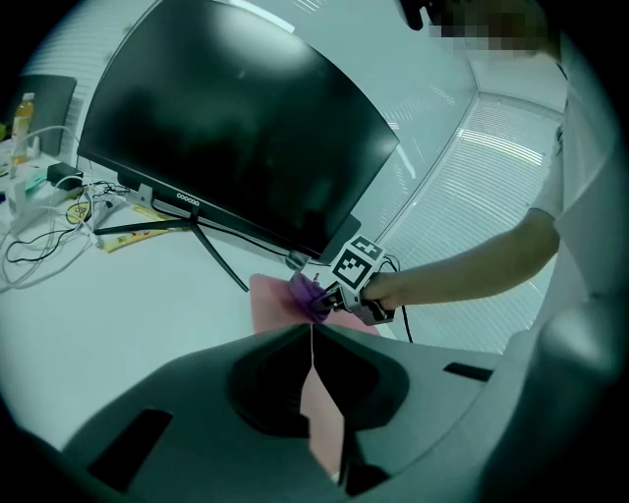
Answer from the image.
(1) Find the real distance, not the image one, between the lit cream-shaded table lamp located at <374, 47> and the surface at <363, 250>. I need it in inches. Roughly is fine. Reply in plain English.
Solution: I can't tell, because I don't see any lit cream-shaded table lamp.
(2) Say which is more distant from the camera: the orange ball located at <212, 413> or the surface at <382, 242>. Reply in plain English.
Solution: I can't tell, because I don't see any orange ball.
(3) Point to the dark monitor.
Solution: <247, 129>
